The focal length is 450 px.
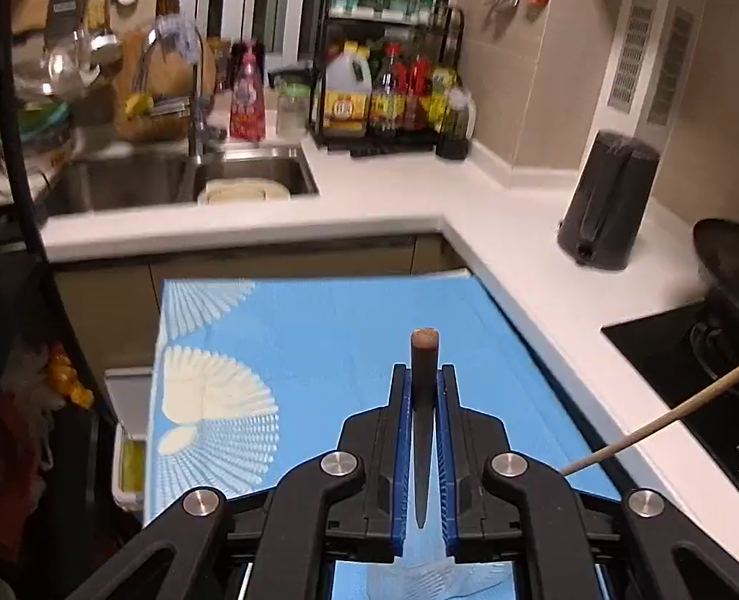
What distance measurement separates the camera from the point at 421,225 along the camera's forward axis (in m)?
0.886

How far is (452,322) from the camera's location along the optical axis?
2.238 feet

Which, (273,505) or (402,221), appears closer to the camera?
(273,505)

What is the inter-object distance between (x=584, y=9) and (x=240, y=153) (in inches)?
37.18

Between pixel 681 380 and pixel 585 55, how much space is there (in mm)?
774

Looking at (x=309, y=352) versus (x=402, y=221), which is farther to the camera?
(x=402, y=221)

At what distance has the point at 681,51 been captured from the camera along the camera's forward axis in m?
0.730

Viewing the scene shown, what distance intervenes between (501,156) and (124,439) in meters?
1.190

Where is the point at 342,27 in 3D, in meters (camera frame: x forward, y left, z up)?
(1.040, 0.093, 0.732)

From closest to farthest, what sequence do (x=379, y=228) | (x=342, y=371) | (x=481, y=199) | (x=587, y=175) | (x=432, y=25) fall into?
(x=342, y=371)
(x=587, y=175)
(x=379, y=228)
(x=481, y=199)
(x=432, y=25)

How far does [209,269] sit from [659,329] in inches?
32.03

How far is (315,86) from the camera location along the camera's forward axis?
1.137 meters

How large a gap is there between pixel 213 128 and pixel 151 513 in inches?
38.02

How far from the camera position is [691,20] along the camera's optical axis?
678 mm

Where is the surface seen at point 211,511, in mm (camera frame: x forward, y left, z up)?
(70, 29, -38)

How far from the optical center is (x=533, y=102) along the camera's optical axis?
2.954ft

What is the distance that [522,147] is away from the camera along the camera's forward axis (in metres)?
0.969

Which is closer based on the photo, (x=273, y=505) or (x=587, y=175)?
(x=273, y=505)

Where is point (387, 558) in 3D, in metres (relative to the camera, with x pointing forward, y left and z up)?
(0.069, -0.002, -0.046)

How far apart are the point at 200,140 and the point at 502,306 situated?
0.882 metres

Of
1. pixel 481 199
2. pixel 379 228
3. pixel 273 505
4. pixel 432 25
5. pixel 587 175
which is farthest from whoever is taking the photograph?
pixel 432 25

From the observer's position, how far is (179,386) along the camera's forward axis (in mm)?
536

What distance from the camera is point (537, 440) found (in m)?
0.514
